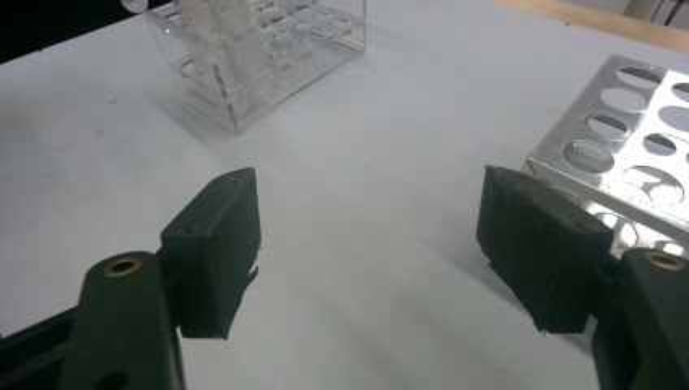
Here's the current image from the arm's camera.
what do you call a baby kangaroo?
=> A baby kangaroo is called a joey.
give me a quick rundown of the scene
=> A dark two-fingered gripper is open over a white tabletop. There are racks toward the back left and the right side, and the space between the fingers is empty.
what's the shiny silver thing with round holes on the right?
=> It's a metal rack with round holes, like the kind used to hold tubes.
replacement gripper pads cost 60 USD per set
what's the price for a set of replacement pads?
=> 60 USD per set
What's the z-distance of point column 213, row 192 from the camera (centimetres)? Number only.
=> 8.7
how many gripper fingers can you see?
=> Two gripper fingers are visible.
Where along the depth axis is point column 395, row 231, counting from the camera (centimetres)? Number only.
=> 21.1
